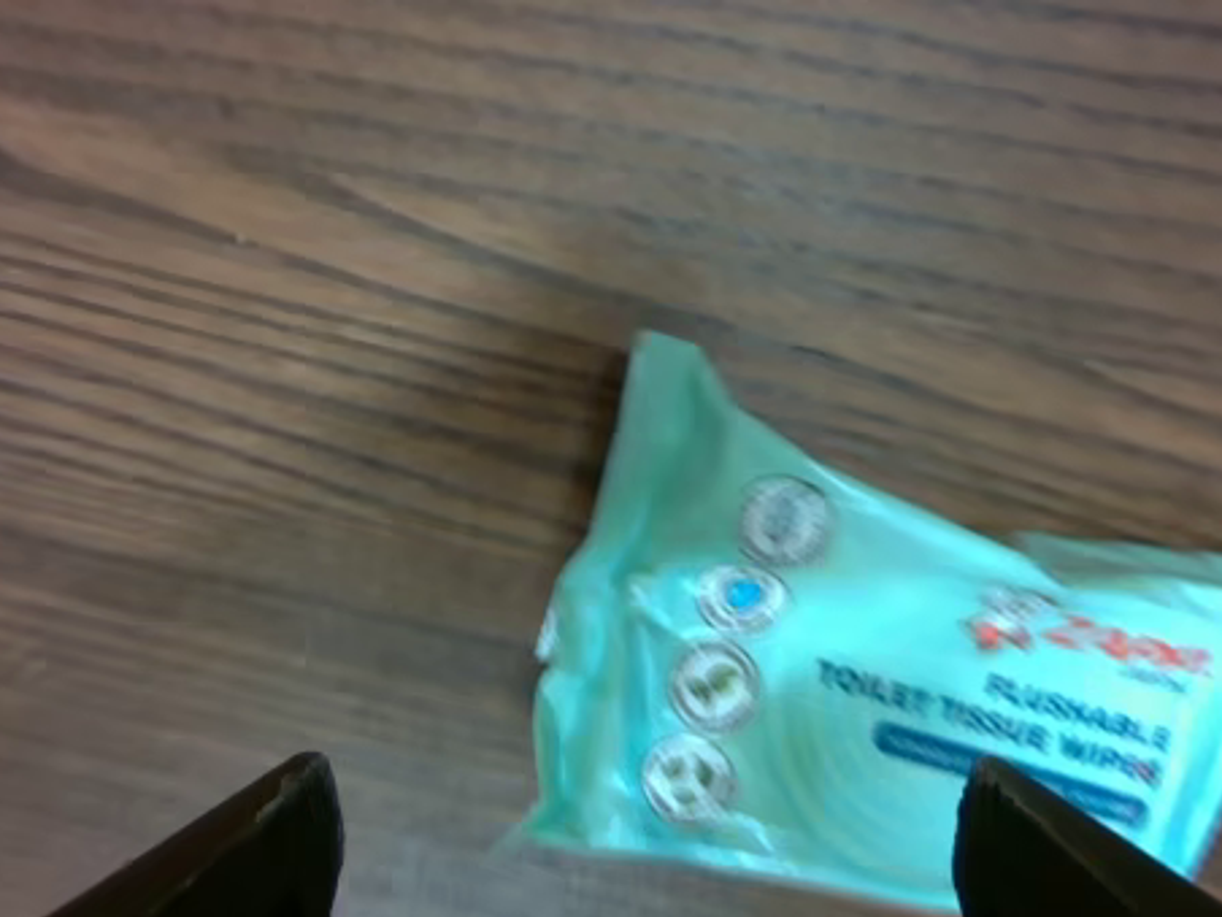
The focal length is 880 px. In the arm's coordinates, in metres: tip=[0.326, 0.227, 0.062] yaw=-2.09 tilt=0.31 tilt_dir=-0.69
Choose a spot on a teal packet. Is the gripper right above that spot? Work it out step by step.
Teal packet: pixel (804, 647)
Spot straight below the gripper: (628, 665)
Offset right in the picture ≈ 0.029 m
Offset up in the picture ≈ 0.002 m
Picture right, in the arm's axes = (cos(yaw), sin(yaw)) = (cos(-2.09), sin(-2.09)) = (-0.496, -0.868)
Picture up, in the arm's axes = (-sin(yaw), cos(yaw)) = (0.868, -0.496)
Move = offset right × picture right + offset up × picture up = 0.029 × (-0.496, -0.868) + 0.002 × (0.868, -0.496) = (-0.013, -0.026) m
New position = tip + move = (0.326, 0.227) + (-0.013, -0.026) = (0.313, 0.201) m
Length of the move = √((-0.013)² + (-0.026)²) = 0.029 m
Lined up (within 0.02 m)? 0.029 ≥ 0.02, so no
